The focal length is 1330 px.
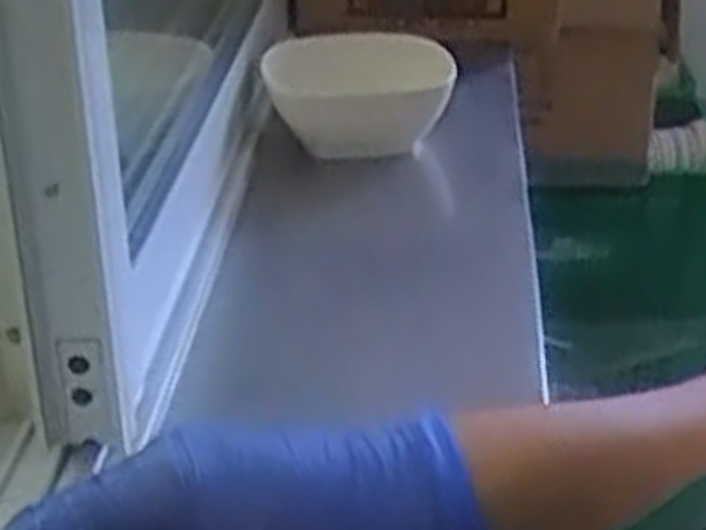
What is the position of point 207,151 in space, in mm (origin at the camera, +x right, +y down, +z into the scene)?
(-90, -71, 833)

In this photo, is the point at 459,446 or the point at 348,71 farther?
the point at 348,71

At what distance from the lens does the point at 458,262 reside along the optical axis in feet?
3.444

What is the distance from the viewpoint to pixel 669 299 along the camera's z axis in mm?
2042

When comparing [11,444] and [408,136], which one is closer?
[11,444]

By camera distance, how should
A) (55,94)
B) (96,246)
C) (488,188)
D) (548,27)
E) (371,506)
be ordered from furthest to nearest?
(548,27) > (488,188) > (55,94) > (96,246) > (371,506)

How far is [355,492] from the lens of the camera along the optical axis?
353mm

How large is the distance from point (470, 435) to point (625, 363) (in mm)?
1779

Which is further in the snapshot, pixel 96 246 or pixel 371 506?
pixel 96 246

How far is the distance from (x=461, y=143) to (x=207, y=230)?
0.273 meters

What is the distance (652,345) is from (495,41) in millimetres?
1081

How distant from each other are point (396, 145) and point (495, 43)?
0.282 metres

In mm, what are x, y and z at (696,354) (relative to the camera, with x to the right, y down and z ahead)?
(569, 148, 2178)

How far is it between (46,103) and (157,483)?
32.3cm

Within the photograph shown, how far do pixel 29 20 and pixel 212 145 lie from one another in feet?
0.896

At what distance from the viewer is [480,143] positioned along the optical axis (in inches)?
41.07

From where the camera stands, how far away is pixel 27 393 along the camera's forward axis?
2.043ft

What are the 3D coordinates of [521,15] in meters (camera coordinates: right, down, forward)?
(0.152, -0.225, 1.192)

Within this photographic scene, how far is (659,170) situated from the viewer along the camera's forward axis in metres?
2.168

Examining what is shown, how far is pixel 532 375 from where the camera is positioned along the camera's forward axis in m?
1.171

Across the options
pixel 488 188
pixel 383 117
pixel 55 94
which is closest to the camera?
pixel 55 94

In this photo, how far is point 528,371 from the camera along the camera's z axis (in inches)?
45.73

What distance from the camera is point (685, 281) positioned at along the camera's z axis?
6.746 feet
